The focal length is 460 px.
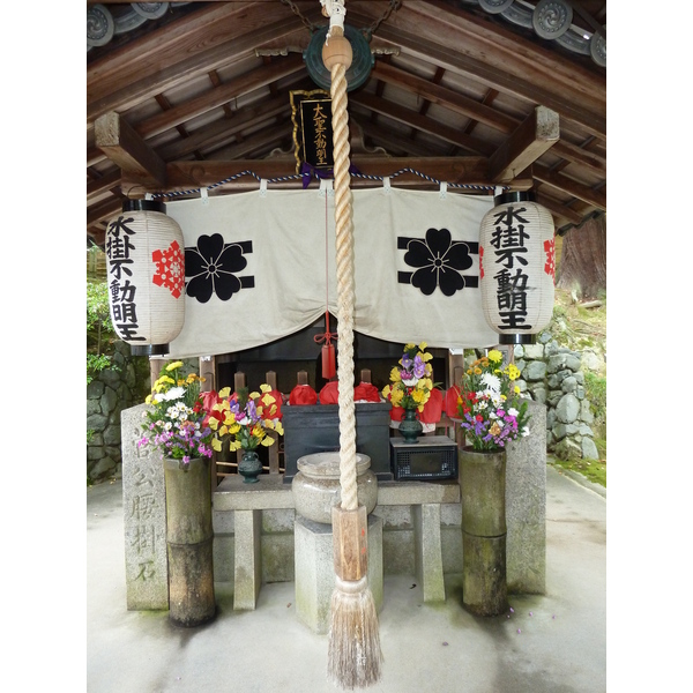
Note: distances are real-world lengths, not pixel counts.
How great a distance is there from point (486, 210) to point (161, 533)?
4.97 m

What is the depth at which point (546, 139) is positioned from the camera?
4402 millimetres

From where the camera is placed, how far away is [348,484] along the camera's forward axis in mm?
1830

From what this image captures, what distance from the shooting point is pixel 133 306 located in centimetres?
450

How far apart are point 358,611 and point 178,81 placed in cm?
439

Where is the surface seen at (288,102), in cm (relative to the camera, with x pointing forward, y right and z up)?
(597, -75, 316)

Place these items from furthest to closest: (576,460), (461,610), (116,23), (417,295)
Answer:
(576,460), (417,295), (461,610), (116,23)

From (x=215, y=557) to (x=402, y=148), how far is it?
590 cm

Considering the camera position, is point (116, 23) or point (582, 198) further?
point (582, 198)

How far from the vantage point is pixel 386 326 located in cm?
532

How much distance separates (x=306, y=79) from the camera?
5.86 metres

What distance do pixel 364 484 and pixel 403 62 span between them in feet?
14.2

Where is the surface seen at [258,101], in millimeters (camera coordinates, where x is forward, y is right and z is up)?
(5785, -1106, 3072)

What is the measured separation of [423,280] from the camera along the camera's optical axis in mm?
5348

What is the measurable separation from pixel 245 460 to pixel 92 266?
8.38 metres

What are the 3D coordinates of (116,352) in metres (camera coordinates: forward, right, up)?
(10.02, -4.99, -0.14)

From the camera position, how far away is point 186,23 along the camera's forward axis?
386 centimetres

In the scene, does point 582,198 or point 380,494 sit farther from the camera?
point 582,198

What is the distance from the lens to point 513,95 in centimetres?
429

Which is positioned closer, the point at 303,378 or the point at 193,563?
the point at 193,563

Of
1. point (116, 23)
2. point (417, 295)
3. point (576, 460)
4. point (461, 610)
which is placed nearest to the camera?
point (116, 23)

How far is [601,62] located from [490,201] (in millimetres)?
1832

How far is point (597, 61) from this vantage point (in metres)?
3.71
